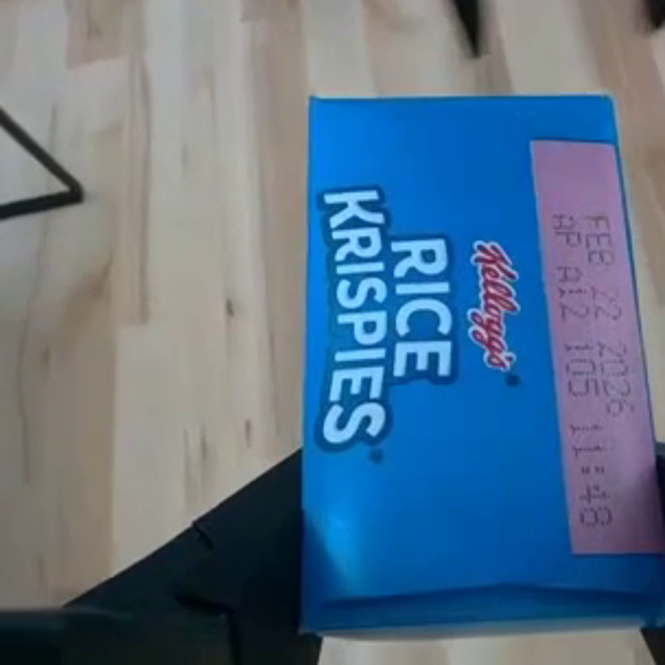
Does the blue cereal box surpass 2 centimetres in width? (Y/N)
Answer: Y
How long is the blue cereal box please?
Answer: ~7.1 centimetres
